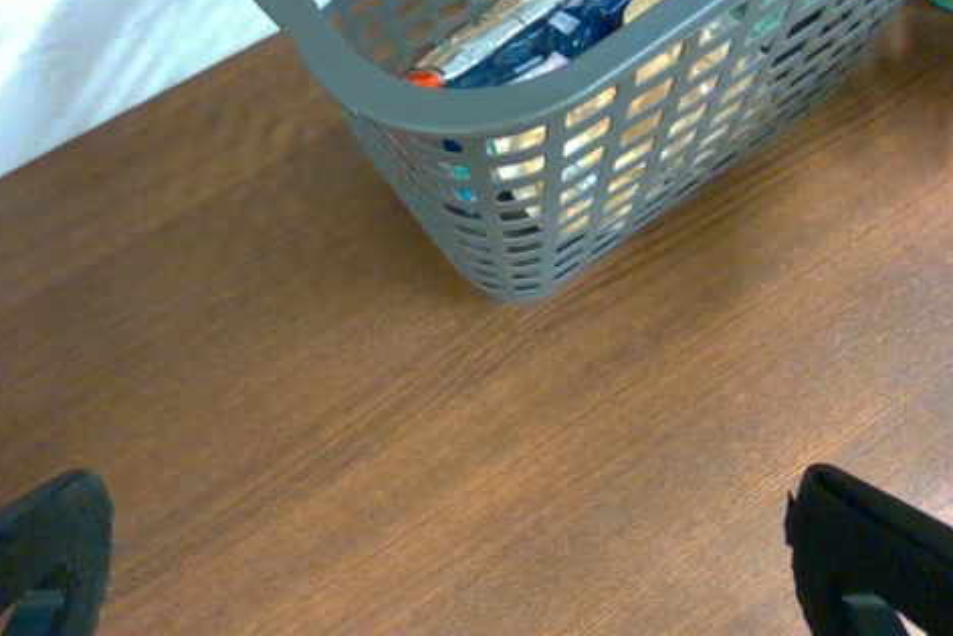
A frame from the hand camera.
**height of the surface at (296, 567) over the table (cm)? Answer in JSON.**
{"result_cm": 0.0}

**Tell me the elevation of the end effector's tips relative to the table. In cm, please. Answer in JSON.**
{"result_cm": 34.8}

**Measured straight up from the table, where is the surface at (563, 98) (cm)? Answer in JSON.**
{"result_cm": 27.2}

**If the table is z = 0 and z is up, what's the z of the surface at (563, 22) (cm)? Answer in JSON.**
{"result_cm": 10.3}

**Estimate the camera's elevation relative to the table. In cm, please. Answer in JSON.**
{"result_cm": 44.8}

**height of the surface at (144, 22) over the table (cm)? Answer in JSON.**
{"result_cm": 6.9}

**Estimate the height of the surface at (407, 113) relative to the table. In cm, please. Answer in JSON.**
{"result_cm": 27.5}

